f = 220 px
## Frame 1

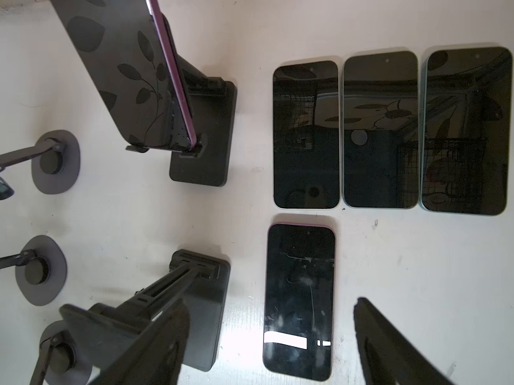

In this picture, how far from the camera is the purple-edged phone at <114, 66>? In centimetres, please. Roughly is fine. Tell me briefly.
Looks like 16 centimetres.

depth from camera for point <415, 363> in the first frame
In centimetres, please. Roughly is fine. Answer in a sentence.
I'd estimate 6 centimetres.

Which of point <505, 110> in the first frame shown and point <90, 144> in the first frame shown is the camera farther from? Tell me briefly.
Probably point <90, 144> in the first frame shown.

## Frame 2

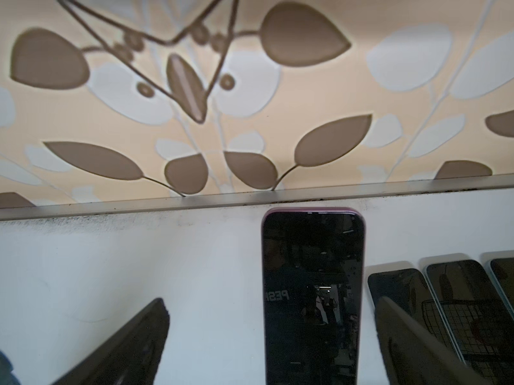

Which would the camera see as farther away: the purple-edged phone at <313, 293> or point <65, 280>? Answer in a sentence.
Point <65, 280> is more distant.

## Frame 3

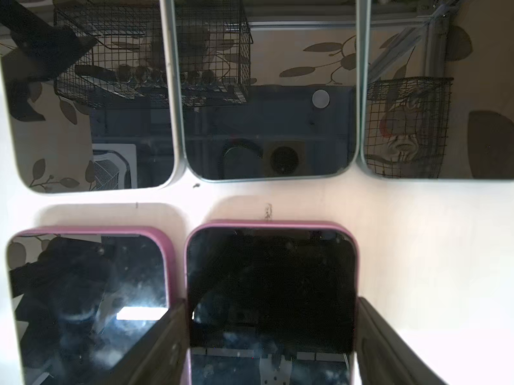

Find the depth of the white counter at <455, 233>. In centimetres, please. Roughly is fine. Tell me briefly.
9 centimetres or so.

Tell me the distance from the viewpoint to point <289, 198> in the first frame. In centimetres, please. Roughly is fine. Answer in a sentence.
The depth is 23 centimetres.

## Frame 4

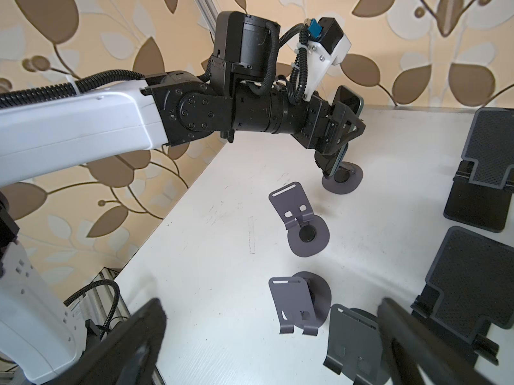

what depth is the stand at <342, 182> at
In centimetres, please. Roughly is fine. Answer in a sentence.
It's about 45 centimetres away.

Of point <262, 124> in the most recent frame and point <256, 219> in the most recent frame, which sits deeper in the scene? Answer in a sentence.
Point <256, 219> in the most recent frame, it's more distant.

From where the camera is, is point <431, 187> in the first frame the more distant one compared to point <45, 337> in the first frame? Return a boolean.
False

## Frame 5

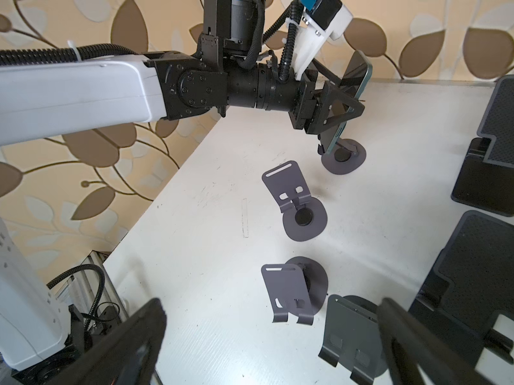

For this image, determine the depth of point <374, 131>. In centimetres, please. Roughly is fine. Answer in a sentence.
It's about 43 centimetres away.

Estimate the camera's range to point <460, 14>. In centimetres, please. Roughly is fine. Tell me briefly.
Roughly 34 centimetres.

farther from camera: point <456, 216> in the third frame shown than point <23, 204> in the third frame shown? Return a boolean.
False

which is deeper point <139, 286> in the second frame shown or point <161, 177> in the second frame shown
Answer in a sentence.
It would be point <161, 177> in the second frame shown.

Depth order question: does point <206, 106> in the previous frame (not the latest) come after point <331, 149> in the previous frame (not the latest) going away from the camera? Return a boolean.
False

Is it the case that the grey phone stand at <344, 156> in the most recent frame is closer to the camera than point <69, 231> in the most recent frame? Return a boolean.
True

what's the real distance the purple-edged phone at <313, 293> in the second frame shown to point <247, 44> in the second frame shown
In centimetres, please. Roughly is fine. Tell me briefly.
Just about 21 centimetres.

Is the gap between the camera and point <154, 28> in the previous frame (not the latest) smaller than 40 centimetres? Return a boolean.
False

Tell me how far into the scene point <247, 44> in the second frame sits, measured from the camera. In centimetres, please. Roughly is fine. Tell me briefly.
20 centimetres.

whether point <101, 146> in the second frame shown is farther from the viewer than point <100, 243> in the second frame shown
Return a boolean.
False

